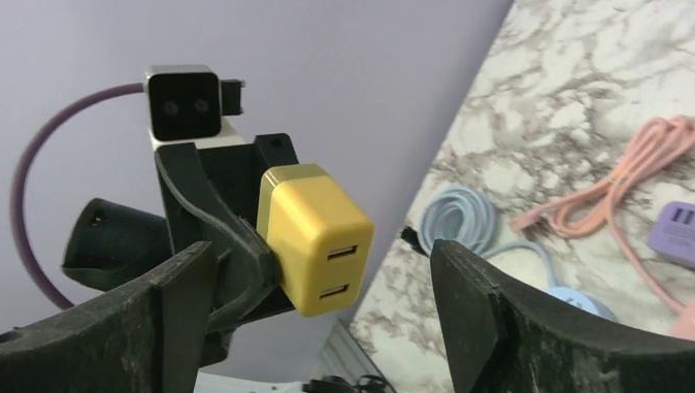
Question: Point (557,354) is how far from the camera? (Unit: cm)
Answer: 6.6 centimetres

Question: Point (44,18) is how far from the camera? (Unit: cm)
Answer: 63.6 centimetres

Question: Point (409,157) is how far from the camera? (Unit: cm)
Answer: 87.6 centimetres

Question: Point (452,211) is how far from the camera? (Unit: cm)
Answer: 66.5 centimetres

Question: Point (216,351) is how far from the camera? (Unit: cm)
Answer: 35.5 centimetres

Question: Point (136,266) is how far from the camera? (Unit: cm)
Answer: 29.0 centimetres

